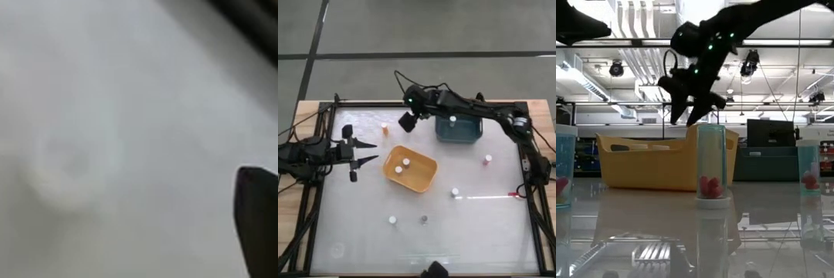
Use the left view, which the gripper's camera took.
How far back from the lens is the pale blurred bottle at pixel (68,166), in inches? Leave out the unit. 9.3
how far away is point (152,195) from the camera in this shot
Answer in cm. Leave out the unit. 23.9
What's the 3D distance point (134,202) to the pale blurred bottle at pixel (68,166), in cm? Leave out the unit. 3.0
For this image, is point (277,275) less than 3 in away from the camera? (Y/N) N
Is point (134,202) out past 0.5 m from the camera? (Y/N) N
